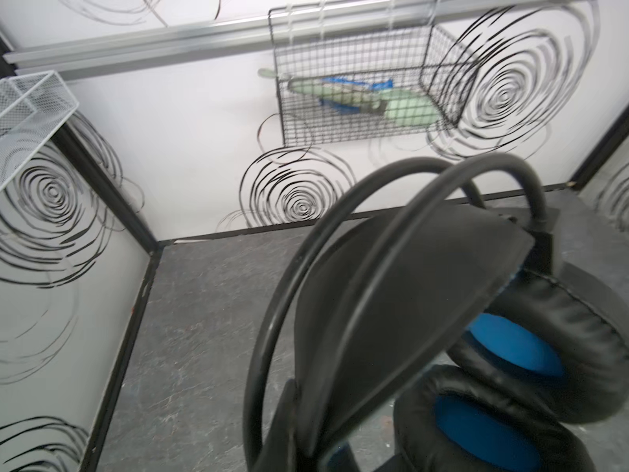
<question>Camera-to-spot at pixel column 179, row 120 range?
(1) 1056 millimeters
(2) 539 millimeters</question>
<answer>2</answer>
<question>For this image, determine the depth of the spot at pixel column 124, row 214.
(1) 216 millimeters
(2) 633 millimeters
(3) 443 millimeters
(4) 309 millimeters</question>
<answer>2</answer>
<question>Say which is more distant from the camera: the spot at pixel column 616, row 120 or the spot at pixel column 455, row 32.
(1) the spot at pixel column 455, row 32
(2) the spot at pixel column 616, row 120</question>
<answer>2</answer>
